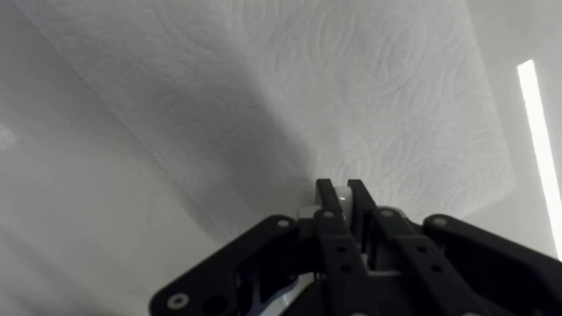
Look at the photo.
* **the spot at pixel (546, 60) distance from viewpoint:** 16.7 cm
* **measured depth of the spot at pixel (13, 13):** 14.8 cm
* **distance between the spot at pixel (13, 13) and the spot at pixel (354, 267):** 18.3 cm
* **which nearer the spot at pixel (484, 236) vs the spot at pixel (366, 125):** The spot at pixel (484, 236)
